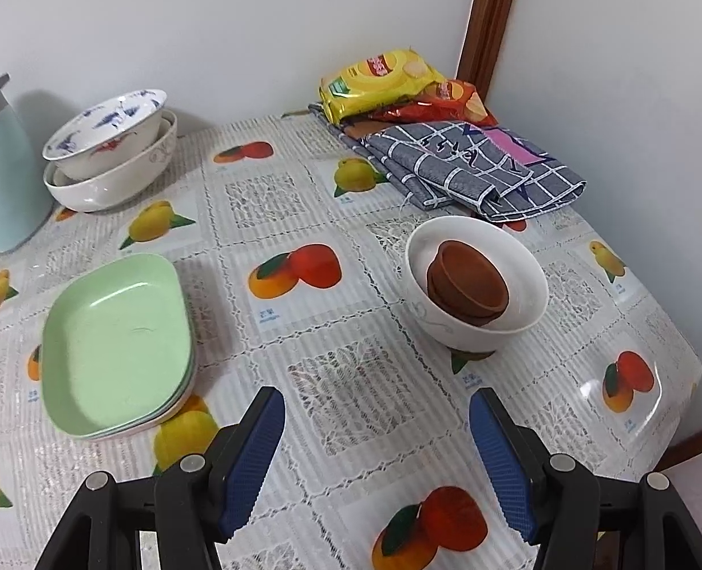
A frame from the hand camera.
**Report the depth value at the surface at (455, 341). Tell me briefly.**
Depth: 239mm.

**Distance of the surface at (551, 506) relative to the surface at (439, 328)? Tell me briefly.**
Best guess: 183mm.

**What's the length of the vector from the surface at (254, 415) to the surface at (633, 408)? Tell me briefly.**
Estimated: 338mm.

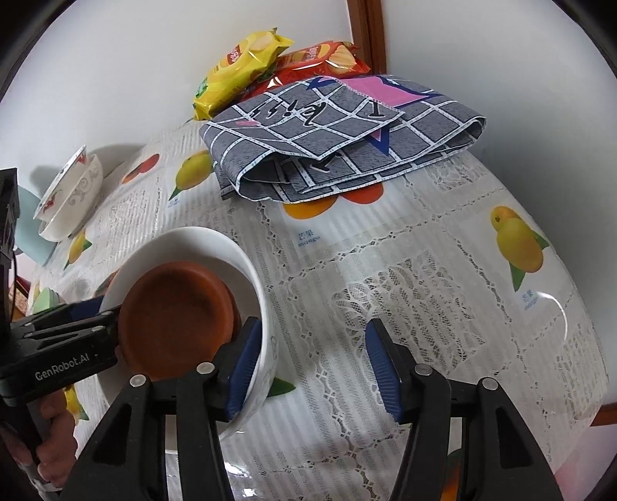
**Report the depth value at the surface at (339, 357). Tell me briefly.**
Depth: 131mm.

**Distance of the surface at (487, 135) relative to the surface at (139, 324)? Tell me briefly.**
Best guess: 460mm.

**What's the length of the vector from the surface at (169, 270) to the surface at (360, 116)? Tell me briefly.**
Estimated: 213mm.

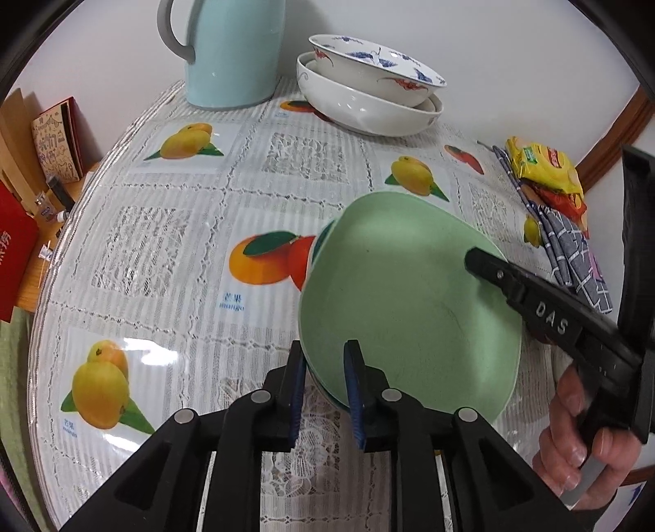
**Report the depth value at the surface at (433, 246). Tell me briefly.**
Depth: 174mm.

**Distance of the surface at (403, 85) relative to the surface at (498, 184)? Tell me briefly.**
Best guess: 248mm.

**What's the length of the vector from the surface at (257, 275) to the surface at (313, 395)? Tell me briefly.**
Estimated: 87mm.

